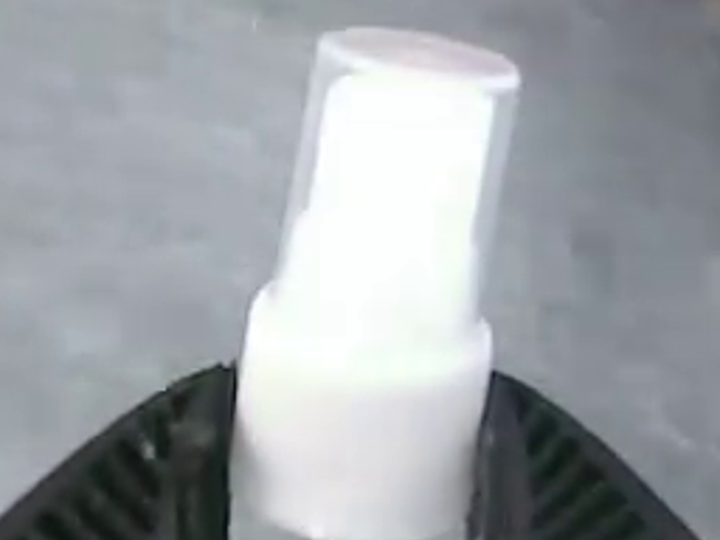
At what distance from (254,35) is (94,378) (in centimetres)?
6.4

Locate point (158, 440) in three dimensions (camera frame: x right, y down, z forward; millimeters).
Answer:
(-19, 16, 119)

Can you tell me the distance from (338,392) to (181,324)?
99 millimetres

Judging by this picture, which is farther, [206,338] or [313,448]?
[206,338]

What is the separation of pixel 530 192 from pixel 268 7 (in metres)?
0.054

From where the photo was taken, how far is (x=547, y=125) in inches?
8.27

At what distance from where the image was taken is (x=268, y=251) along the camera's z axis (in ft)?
0.713

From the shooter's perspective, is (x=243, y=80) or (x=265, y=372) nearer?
(x=265, y=372)

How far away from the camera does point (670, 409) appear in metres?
0.219

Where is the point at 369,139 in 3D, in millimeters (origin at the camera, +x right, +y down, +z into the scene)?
(1, -13, 121)

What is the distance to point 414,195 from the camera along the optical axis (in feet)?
0.399

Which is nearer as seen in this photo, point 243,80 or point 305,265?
point 305,265

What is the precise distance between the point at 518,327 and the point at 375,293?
97mm

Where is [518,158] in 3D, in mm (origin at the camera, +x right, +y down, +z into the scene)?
(27, -19, 211)

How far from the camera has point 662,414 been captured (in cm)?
21.9

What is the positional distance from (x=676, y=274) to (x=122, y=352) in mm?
95

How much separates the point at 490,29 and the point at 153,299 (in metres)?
0.073

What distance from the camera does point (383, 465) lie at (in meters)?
0.125

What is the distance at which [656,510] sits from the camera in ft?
0.361

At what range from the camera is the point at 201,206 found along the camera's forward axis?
0.216 meters

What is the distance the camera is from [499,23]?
21.0 centimetres
